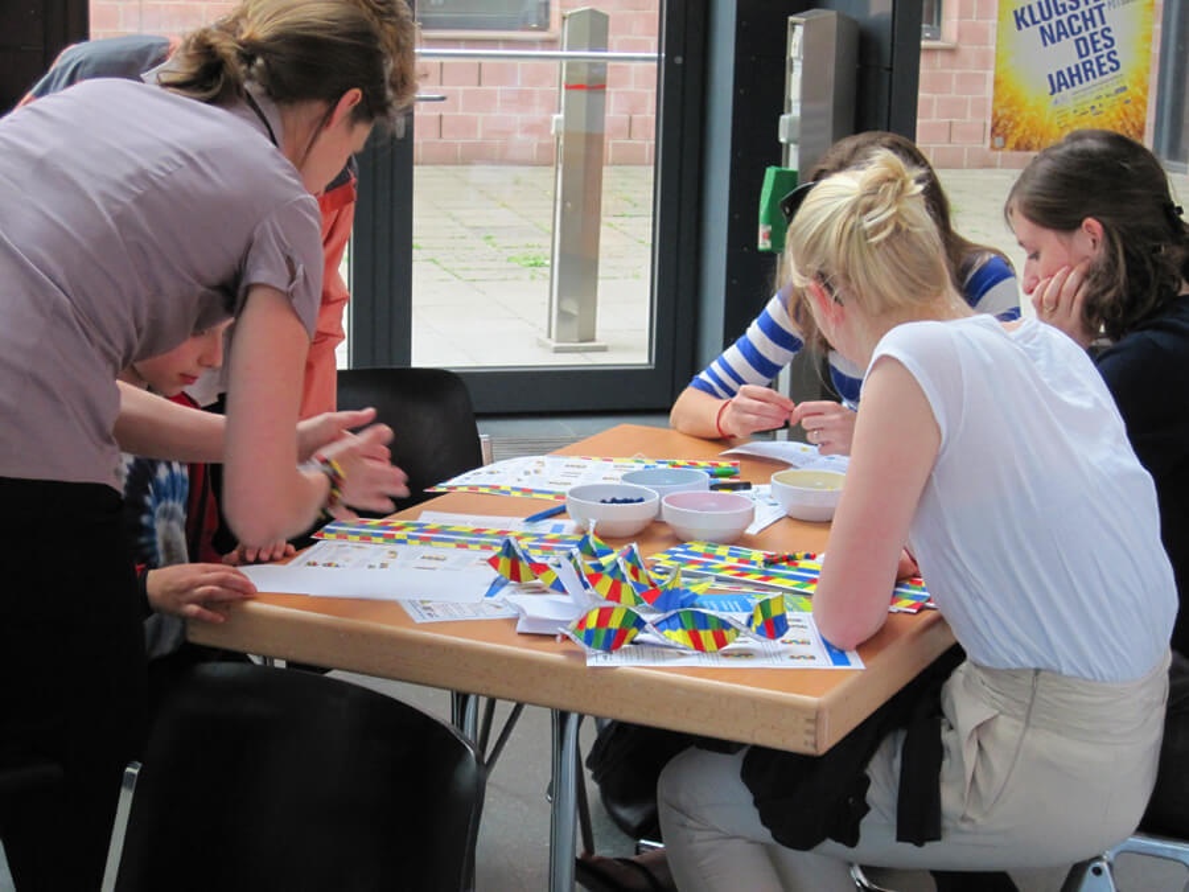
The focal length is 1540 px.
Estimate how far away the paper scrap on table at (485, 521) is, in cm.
222.9
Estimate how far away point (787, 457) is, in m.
2.688
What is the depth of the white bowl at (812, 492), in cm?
224.4
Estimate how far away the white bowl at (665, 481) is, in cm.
237.9
